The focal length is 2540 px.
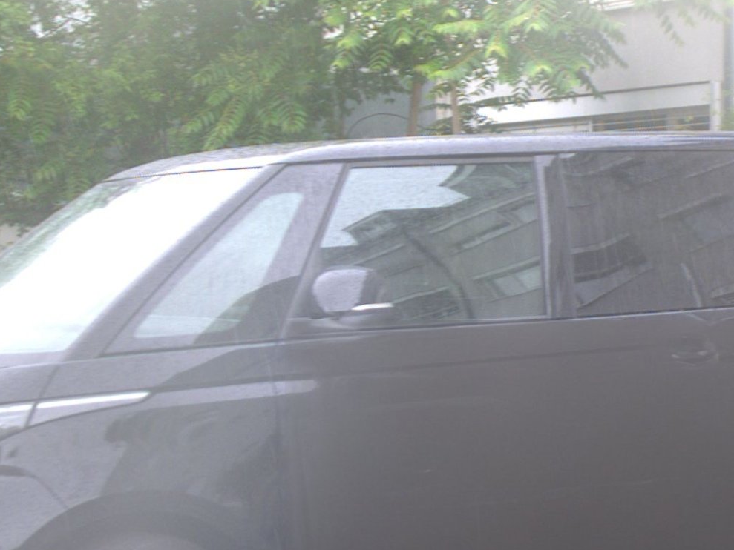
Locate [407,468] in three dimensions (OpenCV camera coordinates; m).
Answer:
(0.12, 0.57, 7.48)

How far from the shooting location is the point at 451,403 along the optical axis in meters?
7.51

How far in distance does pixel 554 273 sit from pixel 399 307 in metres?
0.56

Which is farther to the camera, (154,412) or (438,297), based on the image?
(438,297)

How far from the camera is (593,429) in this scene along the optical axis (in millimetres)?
7781

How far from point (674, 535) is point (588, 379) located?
550 millimetres

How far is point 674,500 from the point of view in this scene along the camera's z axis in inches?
307

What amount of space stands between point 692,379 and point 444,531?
3.23 feet

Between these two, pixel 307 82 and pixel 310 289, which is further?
pixel 307 82

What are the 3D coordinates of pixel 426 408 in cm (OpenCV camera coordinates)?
(17, 39, 749)

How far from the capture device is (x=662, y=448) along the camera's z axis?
7.85 metres

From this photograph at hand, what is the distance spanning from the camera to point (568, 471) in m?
7.64

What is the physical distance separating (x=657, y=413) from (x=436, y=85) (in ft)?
45.4

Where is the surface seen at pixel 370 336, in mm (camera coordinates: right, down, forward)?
(11, 177, 7360)

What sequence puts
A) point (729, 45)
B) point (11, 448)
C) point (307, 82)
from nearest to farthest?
point (11, 448)
point (307, 82)
point (729, 45)

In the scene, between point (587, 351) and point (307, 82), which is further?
point (307, 82)

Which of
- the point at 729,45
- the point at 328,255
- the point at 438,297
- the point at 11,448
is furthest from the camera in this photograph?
the point at 729,45

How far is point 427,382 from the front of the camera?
7508mm

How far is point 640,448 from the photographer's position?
25.5 feet

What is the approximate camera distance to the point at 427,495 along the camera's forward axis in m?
7.42

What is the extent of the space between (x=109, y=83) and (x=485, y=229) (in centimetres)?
1356

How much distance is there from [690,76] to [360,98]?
319cm

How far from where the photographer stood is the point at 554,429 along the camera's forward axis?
7.64m
